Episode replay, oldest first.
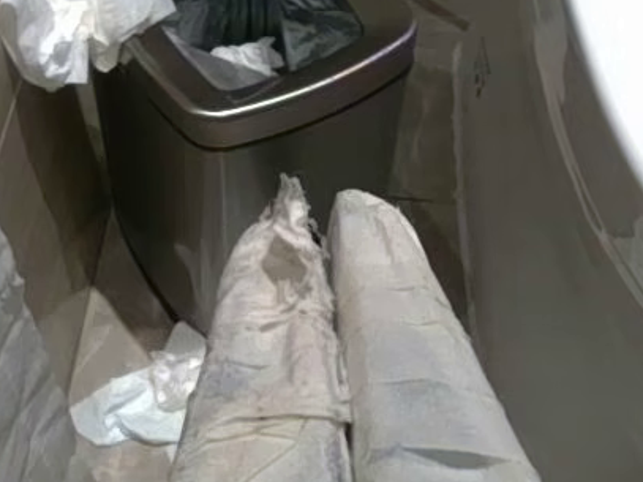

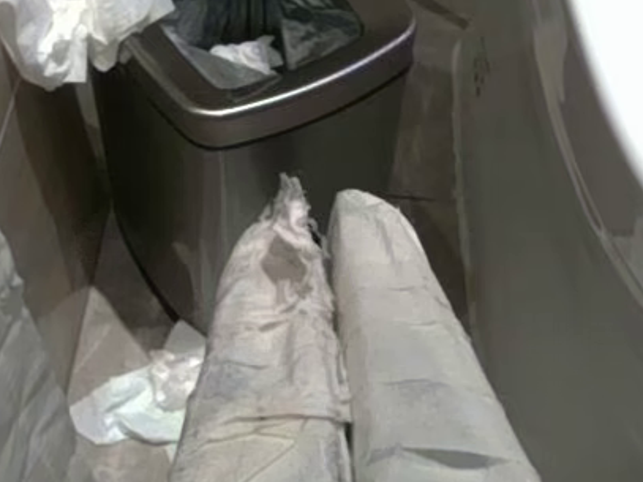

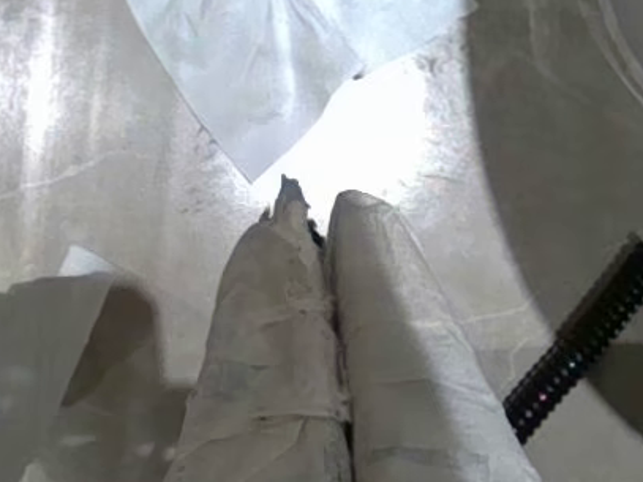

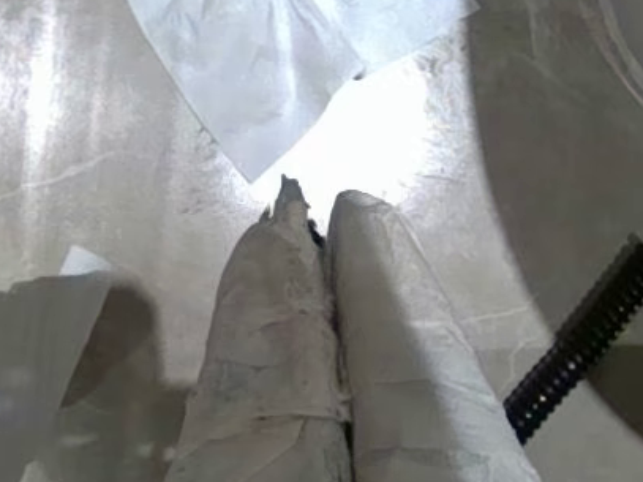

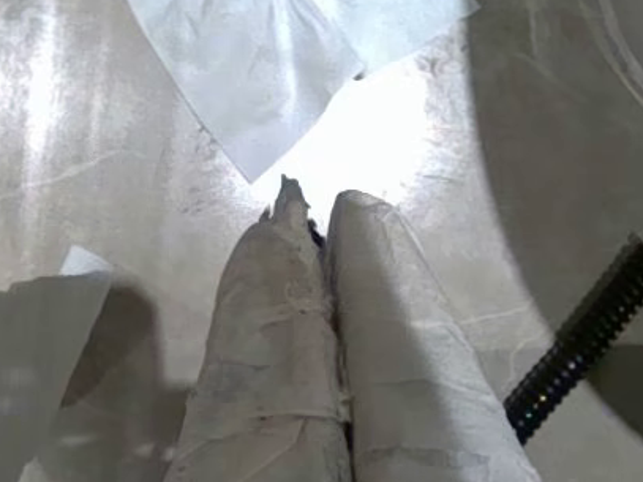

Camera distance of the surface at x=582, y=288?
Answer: Around 614 mm
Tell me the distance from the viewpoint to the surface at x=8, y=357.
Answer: Around 332 mm
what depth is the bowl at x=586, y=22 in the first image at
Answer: Around 505 mm
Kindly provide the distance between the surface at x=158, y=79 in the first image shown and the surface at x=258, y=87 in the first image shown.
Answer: Around 62 mm
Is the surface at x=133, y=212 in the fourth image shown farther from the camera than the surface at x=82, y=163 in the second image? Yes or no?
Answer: No
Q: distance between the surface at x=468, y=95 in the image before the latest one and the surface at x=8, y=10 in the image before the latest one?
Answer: Around 267 mm
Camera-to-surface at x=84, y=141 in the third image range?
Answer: Around 578 mm
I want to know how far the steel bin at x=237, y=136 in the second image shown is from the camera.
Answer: Around 636 mm
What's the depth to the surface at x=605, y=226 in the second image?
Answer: Around 493 mm
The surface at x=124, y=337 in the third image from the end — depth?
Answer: Around 579 mm
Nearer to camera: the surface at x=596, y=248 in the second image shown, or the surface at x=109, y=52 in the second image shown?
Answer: The surface at x=596, y=248 in the second image shown
